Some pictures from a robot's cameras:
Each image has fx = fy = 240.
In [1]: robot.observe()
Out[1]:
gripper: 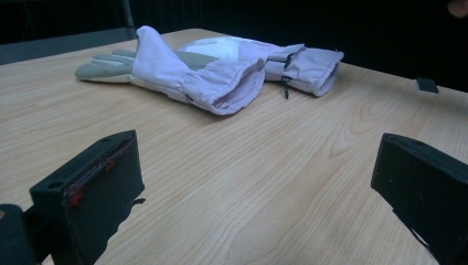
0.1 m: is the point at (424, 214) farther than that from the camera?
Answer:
no
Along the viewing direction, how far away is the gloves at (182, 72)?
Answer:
0.269 m from the camera.
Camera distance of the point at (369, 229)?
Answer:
Estimated at 0.148 m.
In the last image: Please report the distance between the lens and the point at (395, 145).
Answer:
Roughly 0.078 m.
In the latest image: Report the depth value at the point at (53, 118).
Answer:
The camera is 0.247 m from the point at (53, 118).
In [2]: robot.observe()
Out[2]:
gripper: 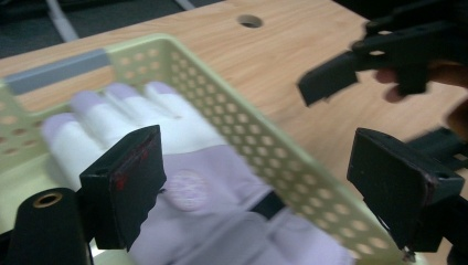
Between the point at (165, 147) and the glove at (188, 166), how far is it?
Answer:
Somewhere around 0.022 m.
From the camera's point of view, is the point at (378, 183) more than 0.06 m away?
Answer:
yes
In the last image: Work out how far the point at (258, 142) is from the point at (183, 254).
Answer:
About 0.104 m.
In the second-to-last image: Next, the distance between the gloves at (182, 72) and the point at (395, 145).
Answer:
About 0.232 m.
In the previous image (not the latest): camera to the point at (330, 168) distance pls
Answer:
Estimated at 0.193 m.
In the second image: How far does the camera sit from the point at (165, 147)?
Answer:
The point at (165, 147) sits about 0.180 m away.
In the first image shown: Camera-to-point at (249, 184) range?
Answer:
0.177 m.
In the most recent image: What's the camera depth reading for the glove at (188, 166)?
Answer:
The glove at (188, 166) sits about 0.177 m away.
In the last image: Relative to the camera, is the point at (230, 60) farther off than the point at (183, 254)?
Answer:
yes
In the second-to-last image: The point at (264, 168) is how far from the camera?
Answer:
Approximately 0.192 m.
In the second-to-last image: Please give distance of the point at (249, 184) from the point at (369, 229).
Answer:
That's roughly 0.082 m.
